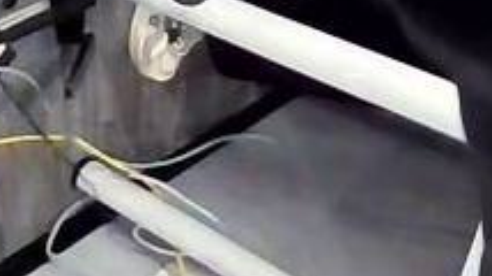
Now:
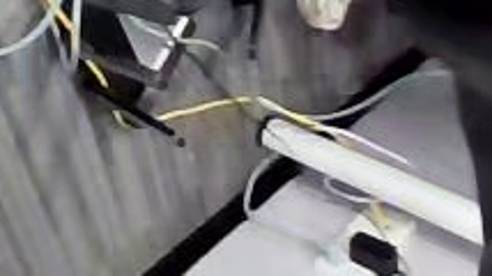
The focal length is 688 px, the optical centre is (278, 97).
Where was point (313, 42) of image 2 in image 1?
[143, 90]
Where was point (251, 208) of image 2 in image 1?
[54, 251]
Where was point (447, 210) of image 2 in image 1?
[248, 270]
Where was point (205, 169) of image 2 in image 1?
[9, 205]
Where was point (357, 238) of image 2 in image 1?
out of view
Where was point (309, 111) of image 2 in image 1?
[128, 158]
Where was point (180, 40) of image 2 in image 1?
out of view
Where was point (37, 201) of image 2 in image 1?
out of view
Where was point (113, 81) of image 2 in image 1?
out of view
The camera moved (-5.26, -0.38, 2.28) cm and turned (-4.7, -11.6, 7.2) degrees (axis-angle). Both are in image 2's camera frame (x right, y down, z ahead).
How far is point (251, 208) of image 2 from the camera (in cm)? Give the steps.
Same point in image 1: (54, 251)
Lens distortion: small
Without the rotation = (54, 251) rotated by (4.7, 11.6, -7.2) degrees = (219, 204)
Disparity in x = 219 - 251 = -32 px
Pixels from centre = 219 - 278 = -59 px
Depth = (focal length * move right - pixels from centre * move ahead) / disparity = (688 * (-5.26) - (-59) * 2.28) / (-32) = (-3618.88 - (-134.52)) / (-32) = -3484.36 / (-32) = 108.9 cm
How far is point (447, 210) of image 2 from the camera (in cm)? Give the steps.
Same point in image 1: (248, 270)
Lens distortion: small
Without the rotation = (248, 270) rotated by (4.7, 11.6, -7.2) degrees = (406, 207)
Disparity in x = 406 - 447 = -41 px
Pixels from centre = 406 - 278 = 128 px
Depth = (focal length * move right - pixels from centre * move ahead) / disparity = (688 * (-5.26) - 128 * 2.28) / (-41) = (-3618.88 - 291.84) / (-41) = -3910.72 / (-41) = 95.4 cm
